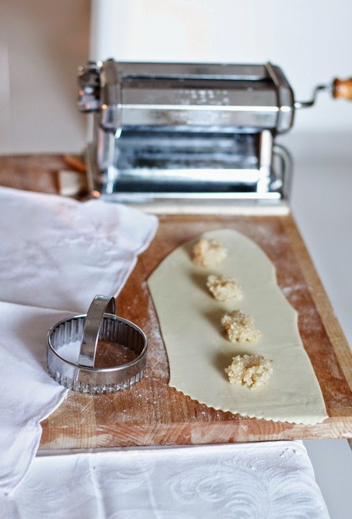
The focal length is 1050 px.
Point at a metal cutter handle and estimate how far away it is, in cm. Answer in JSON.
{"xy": [94, 328], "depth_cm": 69.6}
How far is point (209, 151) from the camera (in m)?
1.02
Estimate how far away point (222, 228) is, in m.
0.96
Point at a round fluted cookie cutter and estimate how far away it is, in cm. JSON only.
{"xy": [88, 350], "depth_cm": 69.5}
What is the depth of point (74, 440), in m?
0.69
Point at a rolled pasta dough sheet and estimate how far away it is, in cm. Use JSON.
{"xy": [217, 351], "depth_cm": 77.0}
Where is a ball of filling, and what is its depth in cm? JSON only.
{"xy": [250, 371], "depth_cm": 73.1}
